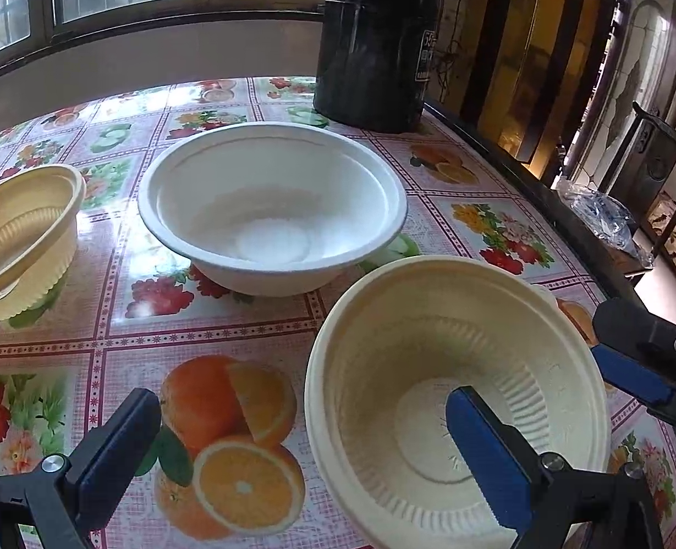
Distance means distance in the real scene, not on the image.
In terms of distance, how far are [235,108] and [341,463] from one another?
0.431m

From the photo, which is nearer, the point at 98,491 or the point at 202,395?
the point at 98,491

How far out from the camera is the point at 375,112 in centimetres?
37.7

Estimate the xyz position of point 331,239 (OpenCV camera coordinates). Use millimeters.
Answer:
(-4, -23, 222)

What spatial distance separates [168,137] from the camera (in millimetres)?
320

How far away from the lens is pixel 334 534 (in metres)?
0.109

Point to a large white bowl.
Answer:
[270,216]

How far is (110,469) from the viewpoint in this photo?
0.060 metres

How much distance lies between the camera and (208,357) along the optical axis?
0.513ft

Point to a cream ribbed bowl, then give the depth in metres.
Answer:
(401, 397), 0.158 metres

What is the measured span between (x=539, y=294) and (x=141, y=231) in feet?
0.835

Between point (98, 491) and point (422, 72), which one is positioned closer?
point (98, 491)

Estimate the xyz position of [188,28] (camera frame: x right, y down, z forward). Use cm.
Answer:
(-44.6, -79.8, 79.4)

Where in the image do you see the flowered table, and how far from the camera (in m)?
(61,348), 0.138 m

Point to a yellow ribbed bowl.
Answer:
(6, 244)

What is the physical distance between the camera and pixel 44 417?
0.361 ft

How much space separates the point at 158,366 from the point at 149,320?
1.19 inches

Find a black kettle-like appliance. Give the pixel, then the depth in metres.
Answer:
(380, 35), 0.312 metres

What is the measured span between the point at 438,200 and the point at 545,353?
0.587 ft

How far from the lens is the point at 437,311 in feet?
0.563

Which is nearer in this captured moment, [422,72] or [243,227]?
[243,227]

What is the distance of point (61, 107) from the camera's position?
771 mm
